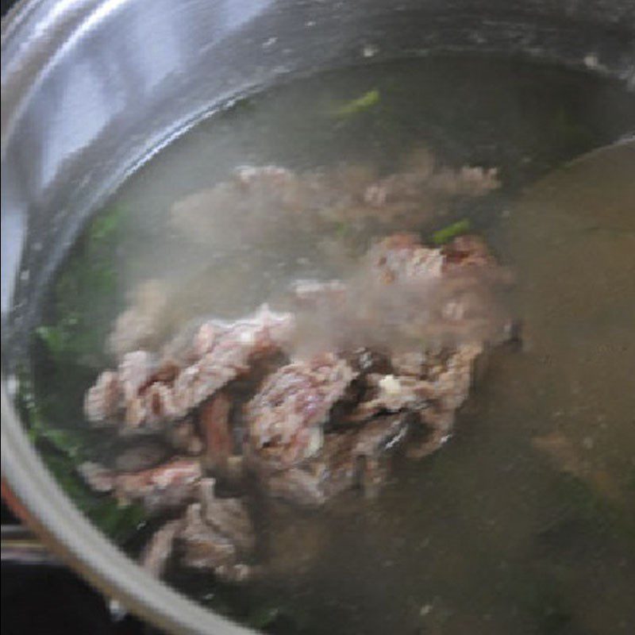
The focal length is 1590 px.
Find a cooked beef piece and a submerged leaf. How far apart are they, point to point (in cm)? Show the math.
Cooked beef piece: at (186, 382), depth ~ 44.8 cm
Submerged leaf: at (359, 104), depth ~ 54.8 cm
Offset in the image plane ~ 10.5 cm
Depth offset = 54.8 - 44.8 = 10.0 cm
Straight-line distance = sqrt(offset in the image plane**2 + depth offset**2) = sqrt(10.5**2 + 10.0**2) = 14.5 cm
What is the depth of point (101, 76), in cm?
50.4
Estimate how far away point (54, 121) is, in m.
0.481
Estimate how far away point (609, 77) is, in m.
0.557
